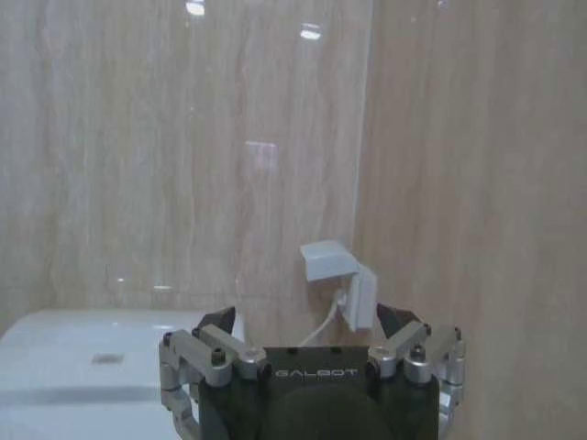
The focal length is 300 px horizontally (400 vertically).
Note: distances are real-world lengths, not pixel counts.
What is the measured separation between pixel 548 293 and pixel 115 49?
0.649 metres

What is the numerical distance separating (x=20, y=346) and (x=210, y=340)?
1.360ft

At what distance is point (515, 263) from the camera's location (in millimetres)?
261

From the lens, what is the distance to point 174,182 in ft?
1.802

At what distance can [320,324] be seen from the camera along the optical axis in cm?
60.6

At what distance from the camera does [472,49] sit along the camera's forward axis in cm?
32.6

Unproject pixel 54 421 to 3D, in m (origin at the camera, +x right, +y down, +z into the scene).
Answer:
(-0.239, 0.146, 0.292)

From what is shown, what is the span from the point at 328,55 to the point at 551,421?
1.736 feet

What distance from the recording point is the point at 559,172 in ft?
0.750

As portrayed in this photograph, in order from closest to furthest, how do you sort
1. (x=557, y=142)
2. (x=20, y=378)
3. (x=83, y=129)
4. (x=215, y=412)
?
(x=215, y=412) → (x=557, y=142) → (x=20, y=378) → (x=83, y=129)

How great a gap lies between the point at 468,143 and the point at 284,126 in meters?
0.335

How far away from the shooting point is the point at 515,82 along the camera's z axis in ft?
0.893

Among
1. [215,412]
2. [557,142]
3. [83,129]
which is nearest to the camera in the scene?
[215,412]

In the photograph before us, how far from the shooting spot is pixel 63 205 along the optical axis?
523mm

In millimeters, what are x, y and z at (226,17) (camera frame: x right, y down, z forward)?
(-130, -292, 551)

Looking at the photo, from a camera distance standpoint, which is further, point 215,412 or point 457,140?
point 457,140

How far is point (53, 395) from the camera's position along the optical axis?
31.8cm

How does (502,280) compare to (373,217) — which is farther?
(373,217)

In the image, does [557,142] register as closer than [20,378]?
Yes

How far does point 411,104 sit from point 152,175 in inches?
17.82

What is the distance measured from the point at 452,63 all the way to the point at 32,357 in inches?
22.75

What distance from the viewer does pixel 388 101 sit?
515 millimetres

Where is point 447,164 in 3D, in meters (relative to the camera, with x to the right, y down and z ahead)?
(0.186, -0.056, 0.361)
